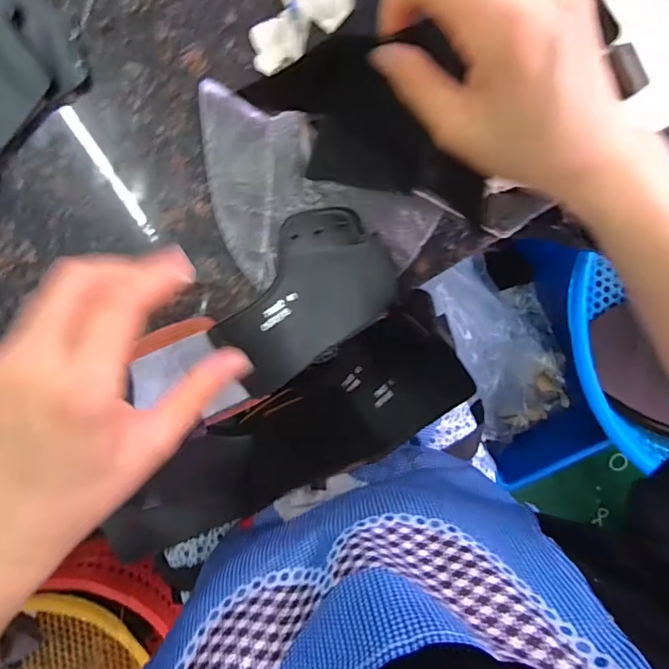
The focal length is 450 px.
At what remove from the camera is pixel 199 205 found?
32.2 centimetres

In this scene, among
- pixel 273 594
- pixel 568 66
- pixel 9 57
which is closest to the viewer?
pixel 568 66

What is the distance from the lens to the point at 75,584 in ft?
2.92

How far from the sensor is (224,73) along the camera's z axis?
0.31 metres

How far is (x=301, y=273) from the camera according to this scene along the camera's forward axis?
313mm

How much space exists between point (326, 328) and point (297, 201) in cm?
9.7

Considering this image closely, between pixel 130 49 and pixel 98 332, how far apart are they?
22.9cm

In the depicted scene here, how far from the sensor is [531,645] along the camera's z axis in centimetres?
19.5

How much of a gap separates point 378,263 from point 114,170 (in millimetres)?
192

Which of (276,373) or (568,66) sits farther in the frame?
(276,373)

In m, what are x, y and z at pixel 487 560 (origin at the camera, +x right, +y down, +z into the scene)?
(0.080, 0.118, 0.238)

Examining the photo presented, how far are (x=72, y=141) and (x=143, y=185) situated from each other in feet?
0.17

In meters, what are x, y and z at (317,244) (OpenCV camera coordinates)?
(-0.012, -0.063, 0.316)

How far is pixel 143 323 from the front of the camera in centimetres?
20.3

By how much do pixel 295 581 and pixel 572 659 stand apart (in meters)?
0.14

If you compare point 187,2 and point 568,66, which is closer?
point 568,66

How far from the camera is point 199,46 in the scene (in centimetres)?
31.1

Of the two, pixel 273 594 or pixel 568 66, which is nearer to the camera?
pixel 568 66

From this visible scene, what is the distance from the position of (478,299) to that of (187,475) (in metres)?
0.55

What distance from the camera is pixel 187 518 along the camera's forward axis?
0.39 metres

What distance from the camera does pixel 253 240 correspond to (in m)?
0.33

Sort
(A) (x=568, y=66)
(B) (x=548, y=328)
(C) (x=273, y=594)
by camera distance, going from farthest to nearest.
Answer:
1. (B) (x=548, y=328)
2. (C) (x=273, y=594)
3. (A) (x=568, y=66)

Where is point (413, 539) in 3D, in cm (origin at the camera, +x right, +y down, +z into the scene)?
(4.4, 11.5, 25.5)
